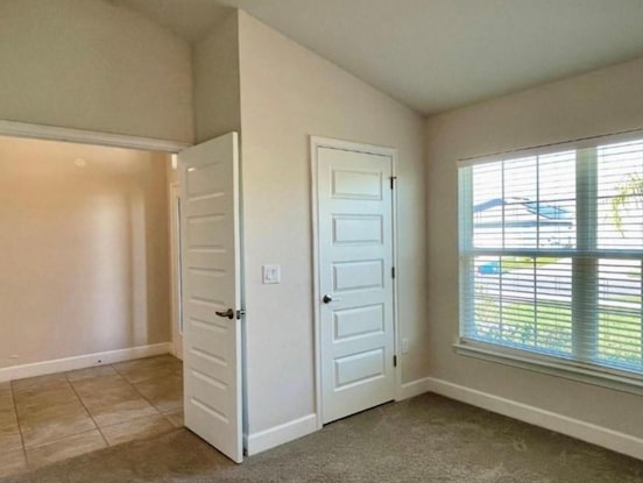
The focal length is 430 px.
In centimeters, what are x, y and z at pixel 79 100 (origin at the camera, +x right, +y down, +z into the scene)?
(-155, -91, 275)

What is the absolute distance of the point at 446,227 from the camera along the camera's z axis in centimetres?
365

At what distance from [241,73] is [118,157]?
9.60 feet

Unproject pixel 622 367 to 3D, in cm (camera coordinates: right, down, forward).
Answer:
(189, 79, 269)

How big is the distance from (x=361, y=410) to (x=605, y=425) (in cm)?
163

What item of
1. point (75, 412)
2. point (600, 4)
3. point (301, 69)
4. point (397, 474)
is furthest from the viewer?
point (75, 412)

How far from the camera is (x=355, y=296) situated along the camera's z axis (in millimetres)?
3322

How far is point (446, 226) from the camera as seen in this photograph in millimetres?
3654

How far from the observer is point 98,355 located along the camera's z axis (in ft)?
16.0

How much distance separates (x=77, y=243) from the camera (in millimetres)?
4752

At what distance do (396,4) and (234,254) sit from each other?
67.6 inches

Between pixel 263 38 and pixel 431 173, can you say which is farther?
pixel 431 173

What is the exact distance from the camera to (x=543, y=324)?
10.1 ft

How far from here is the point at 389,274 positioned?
139 inches

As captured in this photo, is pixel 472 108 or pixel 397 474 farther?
pixel 472 108

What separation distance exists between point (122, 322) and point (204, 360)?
8.44ft

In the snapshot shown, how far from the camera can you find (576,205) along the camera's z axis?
286 centimetres

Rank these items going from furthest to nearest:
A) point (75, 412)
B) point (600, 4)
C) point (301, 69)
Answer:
point (75, 412), point (301, 69), point (600, 4)

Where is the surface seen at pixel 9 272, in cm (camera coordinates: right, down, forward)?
(-315, 31, 439)

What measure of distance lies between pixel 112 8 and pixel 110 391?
3230 millimetres

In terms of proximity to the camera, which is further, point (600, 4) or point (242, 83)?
point (242, 83)

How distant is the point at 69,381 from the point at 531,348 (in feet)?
14.0

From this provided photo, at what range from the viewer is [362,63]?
10.1 ft
